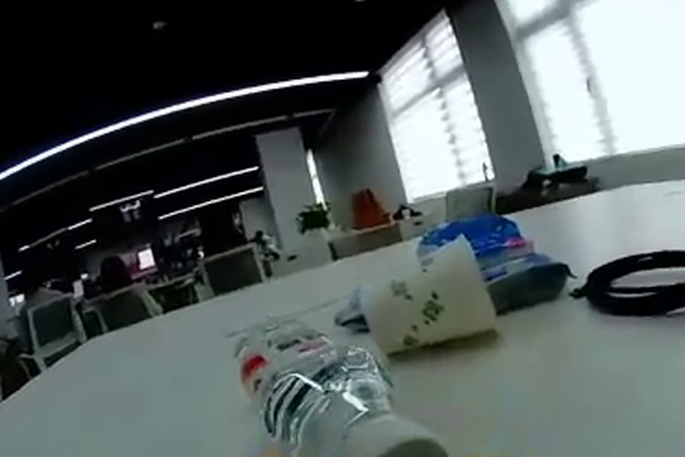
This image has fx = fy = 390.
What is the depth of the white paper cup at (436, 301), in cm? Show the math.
Physical span ≈ 9.4 cm
Endpoints: (370, 332), (484, 280)
Span in pixels = √((484 − 370)² + (332 − 280)²) = 125 px
Depth = focal length × physical span ÷ span in pixels = 390 × 9.4 ÷ 125 = 29.3 cm
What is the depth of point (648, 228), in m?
0.53
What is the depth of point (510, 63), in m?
2.79
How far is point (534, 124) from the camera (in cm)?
281.6
